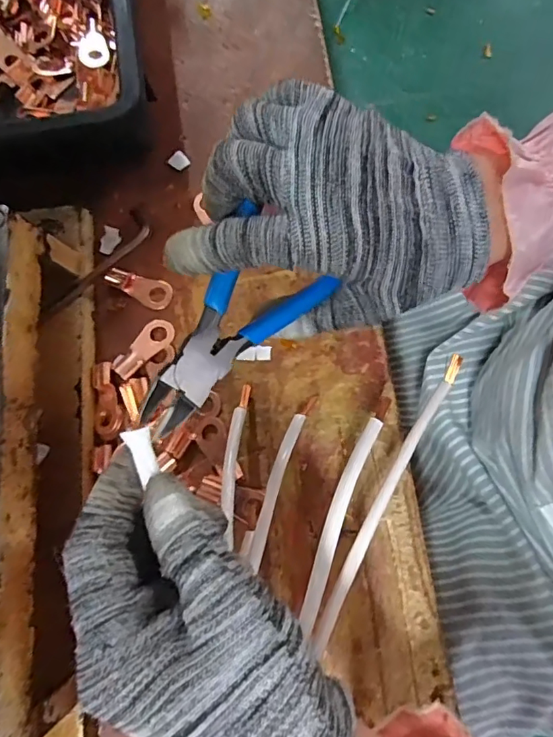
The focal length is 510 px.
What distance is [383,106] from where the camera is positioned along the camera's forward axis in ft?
3.39

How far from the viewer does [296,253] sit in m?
0.20

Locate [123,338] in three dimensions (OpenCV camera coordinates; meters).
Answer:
(-0.090, -0.023, 0.337)

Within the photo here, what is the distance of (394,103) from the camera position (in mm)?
1030

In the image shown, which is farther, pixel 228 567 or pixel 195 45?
pixel 195 45

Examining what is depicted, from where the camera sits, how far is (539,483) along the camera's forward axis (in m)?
0.34

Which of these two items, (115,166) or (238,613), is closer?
(238,613)

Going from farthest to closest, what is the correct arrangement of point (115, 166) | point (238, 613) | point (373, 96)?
point (373, 96), point (115, 166), point (238, 613)

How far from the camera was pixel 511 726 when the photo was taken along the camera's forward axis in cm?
36.3

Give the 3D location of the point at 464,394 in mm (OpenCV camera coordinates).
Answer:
(183, 21, 459)

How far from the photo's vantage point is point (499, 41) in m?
1.02

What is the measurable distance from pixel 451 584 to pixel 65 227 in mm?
373

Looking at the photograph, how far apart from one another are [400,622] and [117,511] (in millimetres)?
176

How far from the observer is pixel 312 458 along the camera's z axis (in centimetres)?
31.1

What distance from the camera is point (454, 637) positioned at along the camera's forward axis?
1.203ft

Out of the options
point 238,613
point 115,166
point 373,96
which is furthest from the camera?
point 373,96

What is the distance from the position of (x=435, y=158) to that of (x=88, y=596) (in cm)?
21.8

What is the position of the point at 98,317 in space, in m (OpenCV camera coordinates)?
(-0.106, -0.037, 0.341)

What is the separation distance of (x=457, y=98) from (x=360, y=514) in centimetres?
104.5

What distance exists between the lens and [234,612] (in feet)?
0.61

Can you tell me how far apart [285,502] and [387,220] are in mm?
182

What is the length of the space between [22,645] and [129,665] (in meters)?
0.10
